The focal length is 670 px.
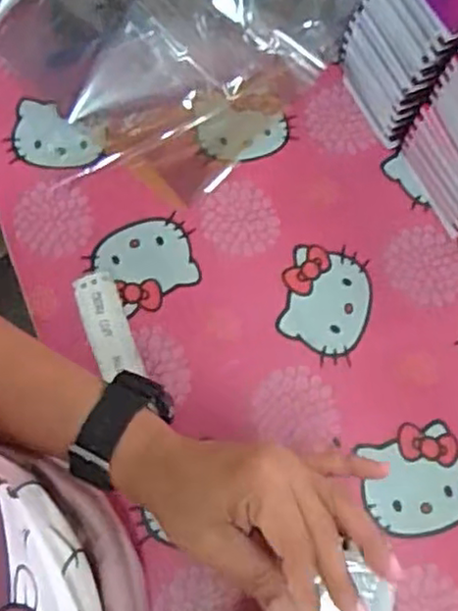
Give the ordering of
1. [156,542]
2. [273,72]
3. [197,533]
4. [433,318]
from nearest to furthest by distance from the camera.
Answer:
1. [197,533]
2. [156,542]
3. [433,318]
4. [273,72]

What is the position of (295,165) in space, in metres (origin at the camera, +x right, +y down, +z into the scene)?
(0.056, -0.119, 0.559)

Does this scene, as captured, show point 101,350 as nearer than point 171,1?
Yes

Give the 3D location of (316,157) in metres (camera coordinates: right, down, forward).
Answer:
(0.074, -0.127, 0.565)

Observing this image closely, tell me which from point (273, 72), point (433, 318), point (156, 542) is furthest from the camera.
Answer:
point (273, 72)

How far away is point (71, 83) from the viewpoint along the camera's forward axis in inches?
22.48

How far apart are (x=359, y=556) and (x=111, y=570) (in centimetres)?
13.7

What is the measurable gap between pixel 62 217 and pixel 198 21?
0.217 m

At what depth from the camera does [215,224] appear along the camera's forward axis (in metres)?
0.540

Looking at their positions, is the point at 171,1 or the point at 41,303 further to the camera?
the point at 171,1

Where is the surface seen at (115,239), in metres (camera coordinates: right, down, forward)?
(-0.092, -0.053, 0.534)

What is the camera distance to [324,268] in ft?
1.738

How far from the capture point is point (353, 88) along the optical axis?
0.581 meters

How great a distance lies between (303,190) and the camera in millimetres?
552

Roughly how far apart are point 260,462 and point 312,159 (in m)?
0.314

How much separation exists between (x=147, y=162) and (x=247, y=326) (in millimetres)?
164

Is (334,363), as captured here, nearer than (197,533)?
No

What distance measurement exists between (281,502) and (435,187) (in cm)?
31.8

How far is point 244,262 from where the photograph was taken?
1.756ft

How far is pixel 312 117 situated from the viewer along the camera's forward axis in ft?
1.885

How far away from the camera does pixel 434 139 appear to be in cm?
51.9

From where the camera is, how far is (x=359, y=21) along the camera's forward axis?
0.534 meters
